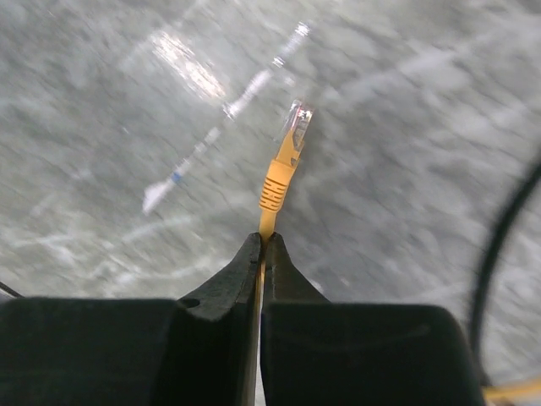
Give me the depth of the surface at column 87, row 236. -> 167 millimetres
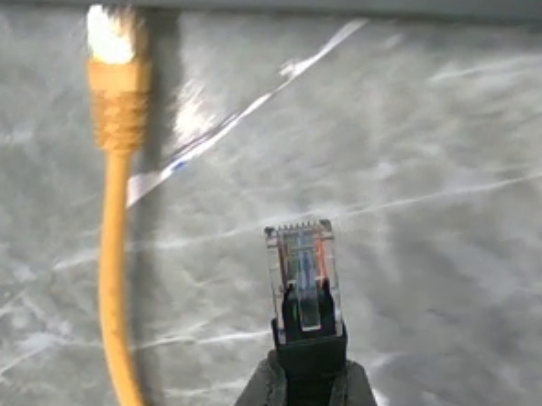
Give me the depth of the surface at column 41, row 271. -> 211 millimetres
